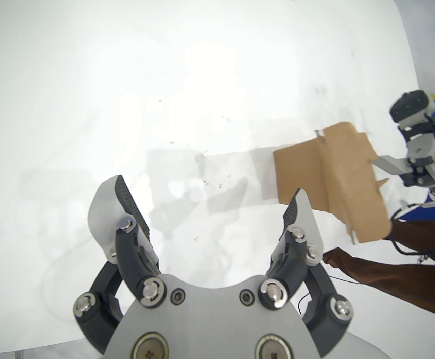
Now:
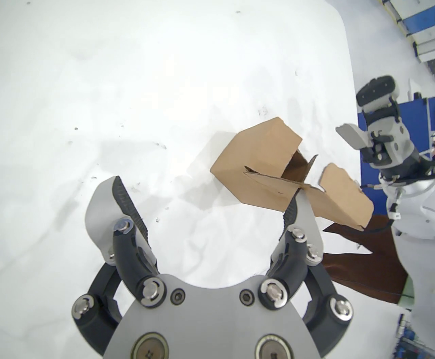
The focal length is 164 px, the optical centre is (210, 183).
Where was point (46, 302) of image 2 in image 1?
hidden
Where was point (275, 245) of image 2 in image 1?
[333, 231]
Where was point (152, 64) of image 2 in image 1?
[219, 47]
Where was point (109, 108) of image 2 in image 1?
[185, 84]
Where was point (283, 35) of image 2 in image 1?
[337, 18]
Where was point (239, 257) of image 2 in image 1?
hidden
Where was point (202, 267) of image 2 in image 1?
[259, 239]
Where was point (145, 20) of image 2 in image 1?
[213, 10]
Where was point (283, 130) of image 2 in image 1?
moved
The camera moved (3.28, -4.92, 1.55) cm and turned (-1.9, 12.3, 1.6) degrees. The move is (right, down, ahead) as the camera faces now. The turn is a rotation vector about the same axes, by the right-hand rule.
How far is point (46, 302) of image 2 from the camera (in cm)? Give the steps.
In image 1: hidden, so can't triangulate
Estimated depth ≈ 15.0 cm
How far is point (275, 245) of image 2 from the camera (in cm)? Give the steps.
In image 1: (333, 231)
Lens distortion: small
Without the rotation = (333, 231) rotated by (1.9, -12.3, -1.6) degrees = (285, 217)
Shift in y = 217 − 245 = -28 px
Pixels from centre = 217 − 183 = 34 px
Depth = (focal length × move down − pixels from centre × move ahead) / shift = (164 × (-4.92) − 34 × 1.55) / (-28) = (-806.88 − 52.7) / (-28) = -859.58 / (-28) = 30.7 cm
